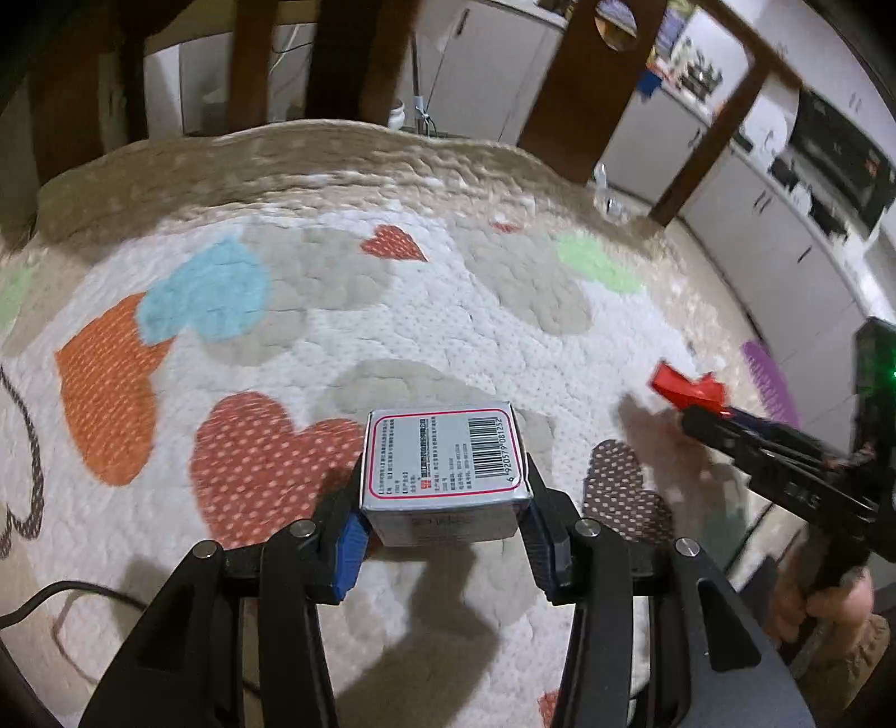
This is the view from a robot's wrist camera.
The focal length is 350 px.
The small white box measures 4.6 centimetres across.
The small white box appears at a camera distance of 9.2 centimetres.
